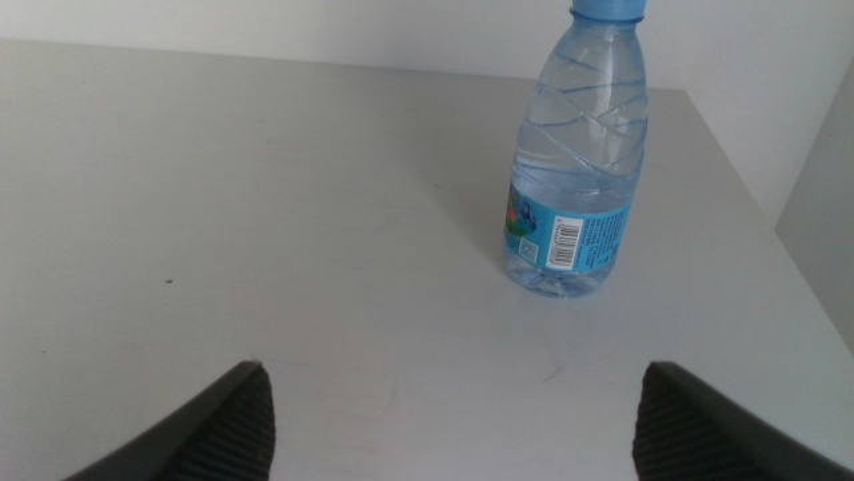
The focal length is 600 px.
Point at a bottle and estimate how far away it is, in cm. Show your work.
Pixel: (582, 131)
Edges: (518, 133), (642, 157)
Span in the image = sqrt((642 - 518)^2 + (157 - 133)^2) = 126 px
Actual span ≈ 6.1 cm
Depth = focal length * actual span / span in the image = 600 * 6.1 / 126 = 29.0 cm
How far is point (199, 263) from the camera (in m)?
0.356
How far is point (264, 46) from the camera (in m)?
0.620
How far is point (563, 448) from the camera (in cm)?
26.2
